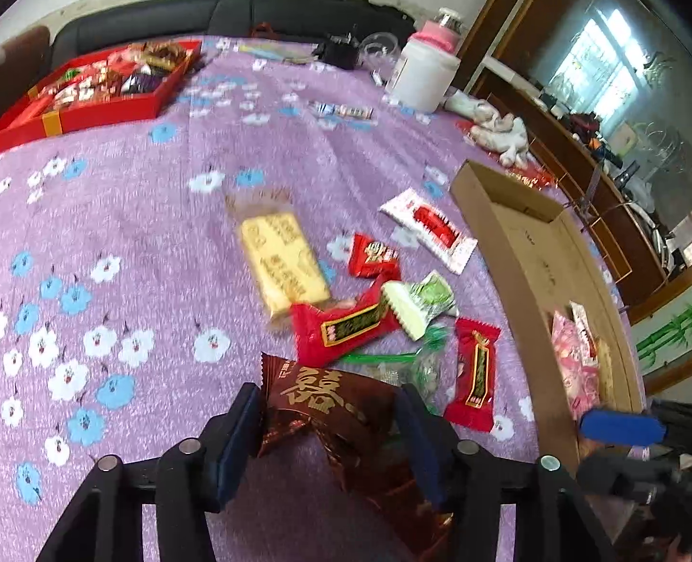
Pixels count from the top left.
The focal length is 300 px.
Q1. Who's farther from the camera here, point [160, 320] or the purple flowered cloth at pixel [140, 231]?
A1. The purple flowered cloth at pixel [140, 231].

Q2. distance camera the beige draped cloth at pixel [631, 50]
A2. Not found.

